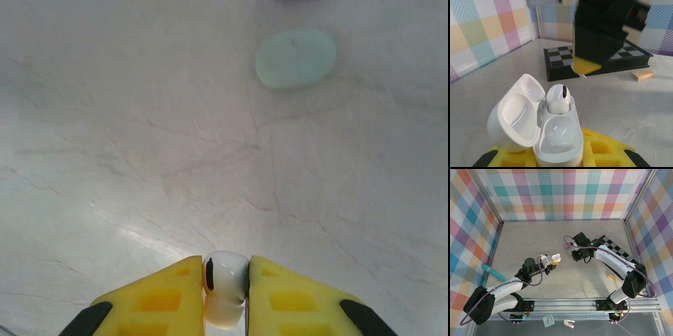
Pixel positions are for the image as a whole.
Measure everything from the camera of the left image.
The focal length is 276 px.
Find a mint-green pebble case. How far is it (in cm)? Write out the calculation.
Location: (295, 57)
Edge pixels: (255, 65), (336, 52)
Span in the image = √((336 − 255)² + (65 − 52)²) = 82 px
Actual span ≈ 6.0 cm
Depth = focal length × actual span ÷ span in the image = 276 × 6.0 ÷ 82 = 20.2 cm
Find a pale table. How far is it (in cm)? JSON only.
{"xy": [141, 141], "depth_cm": 24.9}
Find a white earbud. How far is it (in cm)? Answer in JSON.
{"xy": [225, 283], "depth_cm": 7.9}
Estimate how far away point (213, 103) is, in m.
0.239
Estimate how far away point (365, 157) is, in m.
0.225
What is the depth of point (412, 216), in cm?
22.3
